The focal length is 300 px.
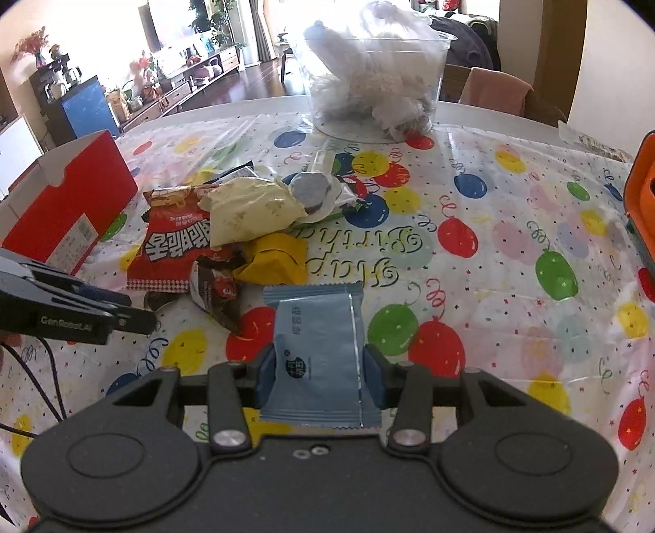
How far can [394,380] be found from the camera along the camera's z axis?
97 millimetres

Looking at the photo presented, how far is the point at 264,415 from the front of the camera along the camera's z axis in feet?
0.409

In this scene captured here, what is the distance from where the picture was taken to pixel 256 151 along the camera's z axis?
38.5 centimetres

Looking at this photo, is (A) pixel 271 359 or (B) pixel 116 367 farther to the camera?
(B) pixel 116 367

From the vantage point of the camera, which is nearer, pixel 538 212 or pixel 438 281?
pixel 438 281

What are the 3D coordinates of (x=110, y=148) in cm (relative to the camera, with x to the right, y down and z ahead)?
(-27.6, -17.1, 30.2)

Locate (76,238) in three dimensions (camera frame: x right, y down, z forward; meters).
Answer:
(-0.297, -0.050, 0.280)

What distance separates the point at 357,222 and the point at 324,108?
23.2 centimetres

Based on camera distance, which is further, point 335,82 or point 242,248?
point 335,82

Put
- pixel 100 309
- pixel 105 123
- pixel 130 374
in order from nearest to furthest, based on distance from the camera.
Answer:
pixel 100 309
pixel 130 374
pixel 105 123

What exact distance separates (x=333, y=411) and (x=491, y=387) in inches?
2.82

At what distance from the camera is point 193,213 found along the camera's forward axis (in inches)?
9.69

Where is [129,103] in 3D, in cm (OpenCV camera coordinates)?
(-179.5, -164.5, 208.9)

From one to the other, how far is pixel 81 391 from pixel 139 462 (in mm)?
237

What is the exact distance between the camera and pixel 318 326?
146 mm

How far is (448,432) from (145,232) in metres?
0.351

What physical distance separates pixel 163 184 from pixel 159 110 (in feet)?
9.157

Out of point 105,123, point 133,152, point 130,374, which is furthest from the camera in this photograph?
point 105,123

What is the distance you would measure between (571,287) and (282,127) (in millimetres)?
432

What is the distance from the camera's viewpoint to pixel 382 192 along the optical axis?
300mm

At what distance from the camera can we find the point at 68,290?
0.595 ft

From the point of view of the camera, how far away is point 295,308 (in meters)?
0.152

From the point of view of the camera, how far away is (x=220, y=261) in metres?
0.220
